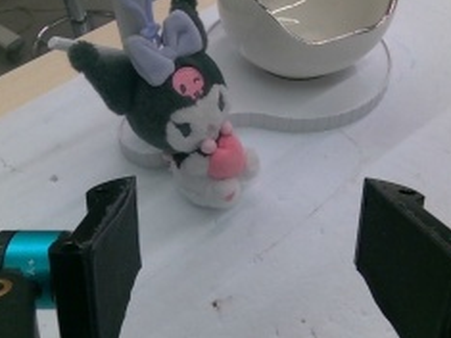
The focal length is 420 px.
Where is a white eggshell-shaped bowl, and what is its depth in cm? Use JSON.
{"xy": [306, 10], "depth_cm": 35.8}
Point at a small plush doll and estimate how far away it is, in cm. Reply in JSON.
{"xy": [156, 79], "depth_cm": 22.4}
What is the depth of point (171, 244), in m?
0.27
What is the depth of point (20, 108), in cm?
35.8
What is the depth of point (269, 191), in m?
0.30
